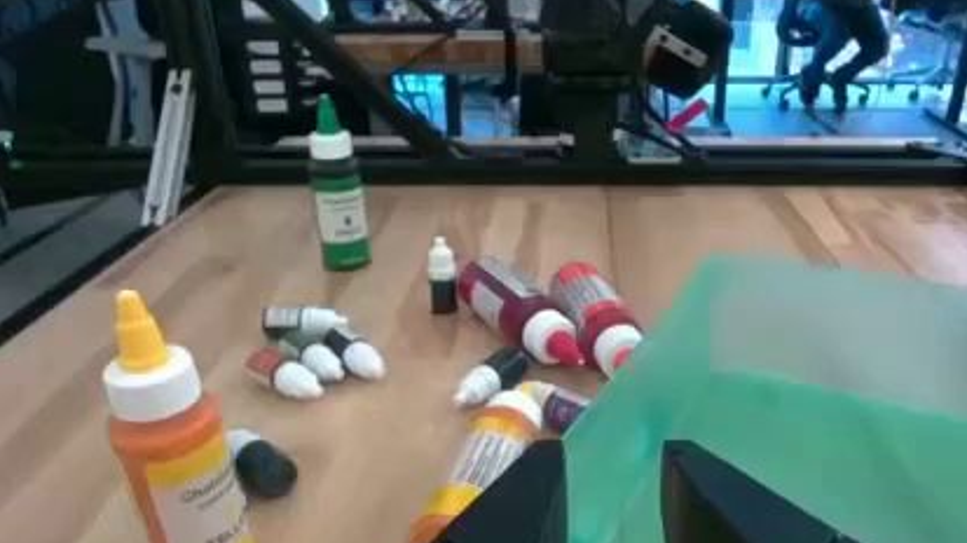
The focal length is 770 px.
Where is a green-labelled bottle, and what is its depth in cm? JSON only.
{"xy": [333, 179], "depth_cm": 52.0}
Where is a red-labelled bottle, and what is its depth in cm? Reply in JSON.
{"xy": [504, 298], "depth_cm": 44.0}
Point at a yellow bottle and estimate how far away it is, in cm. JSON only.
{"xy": [167, 413], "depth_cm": 24.2}
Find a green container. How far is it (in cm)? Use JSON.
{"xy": [930, 406], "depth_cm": 38.3}
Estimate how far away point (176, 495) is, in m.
0.251
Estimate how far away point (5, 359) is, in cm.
43.8
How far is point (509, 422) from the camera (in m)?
0.327
